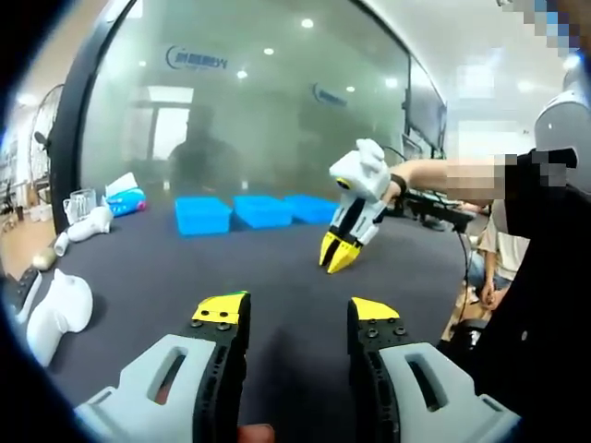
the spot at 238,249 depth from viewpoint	0.340 metres.
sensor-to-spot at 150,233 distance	0.328 metres.
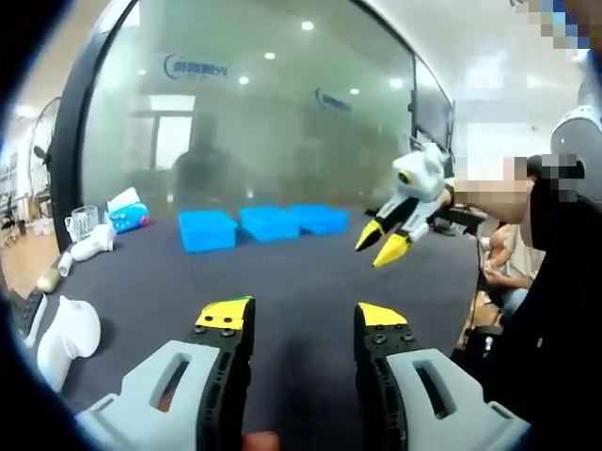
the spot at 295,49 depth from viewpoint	0.629 metres.
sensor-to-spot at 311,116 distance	0.773 metres.
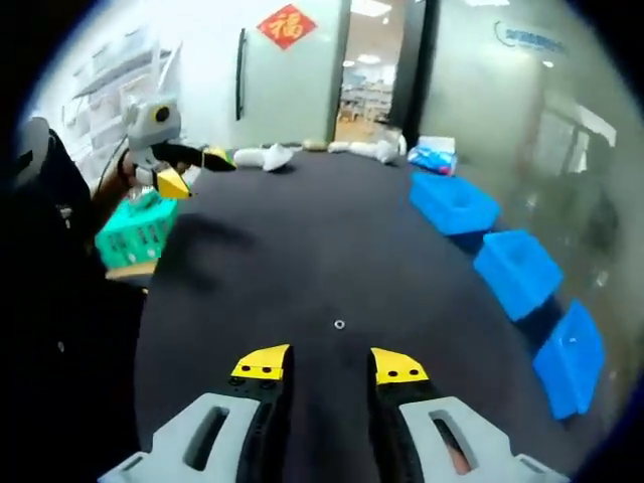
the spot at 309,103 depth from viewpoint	1.347 metres.
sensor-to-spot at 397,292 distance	0.217 metres.
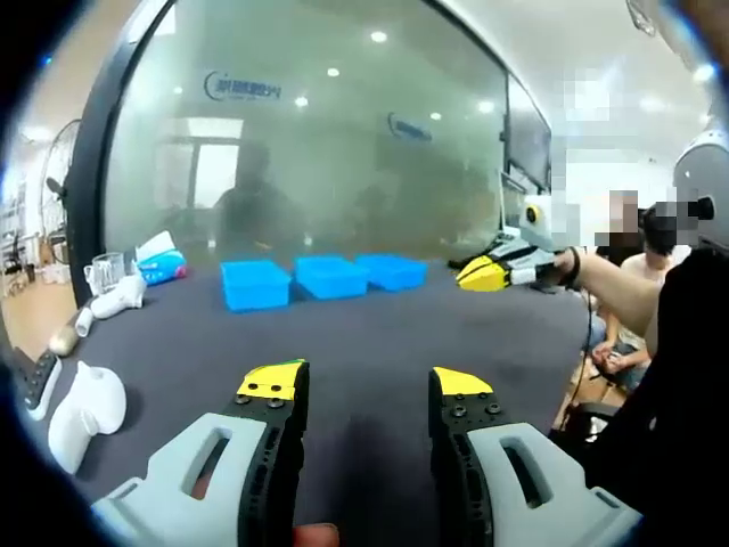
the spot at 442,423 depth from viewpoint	0.066 metres.
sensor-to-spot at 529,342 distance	0.323 metres.
